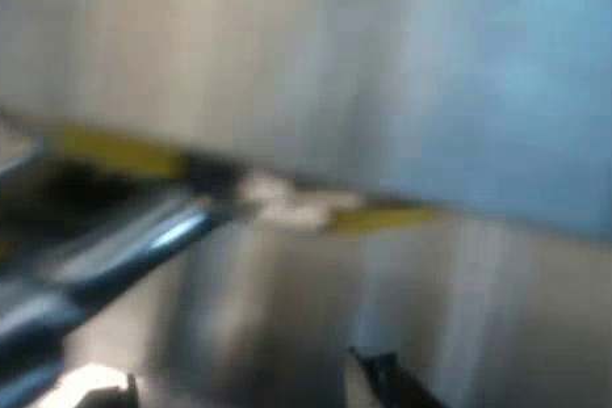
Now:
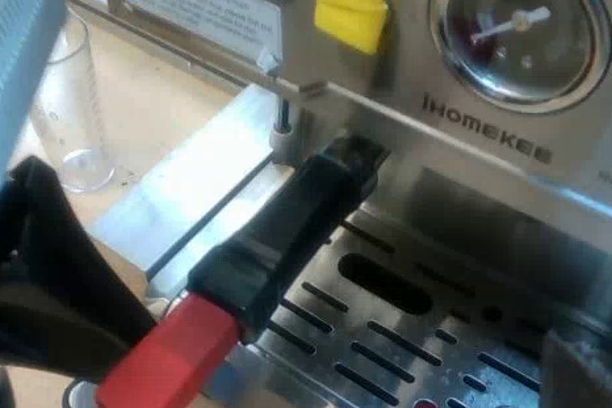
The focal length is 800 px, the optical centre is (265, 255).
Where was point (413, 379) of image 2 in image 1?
out of view
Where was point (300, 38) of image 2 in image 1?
out of view
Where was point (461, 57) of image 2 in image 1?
out of view
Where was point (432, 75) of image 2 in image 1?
out of view
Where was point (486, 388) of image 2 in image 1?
out of view
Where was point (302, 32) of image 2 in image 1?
out of view
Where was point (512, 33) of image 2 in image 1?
out of view
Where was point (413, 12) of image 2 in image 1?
out of view
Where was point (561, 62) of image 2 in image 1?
out of view
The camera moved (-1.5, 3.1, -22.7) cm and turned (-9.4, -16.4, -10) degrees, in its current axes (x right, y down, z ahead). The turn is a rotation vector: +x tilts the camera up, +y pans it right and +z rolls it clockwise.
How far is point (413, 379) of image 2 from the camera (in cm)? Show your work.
In image 1: out of view, so can't triangulate
Depth ≈ 39.5 cm
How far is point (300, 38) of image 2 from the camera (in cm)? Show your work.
In image 1: out of view, so can't triangulate
Depth ≈ 24.6 cm
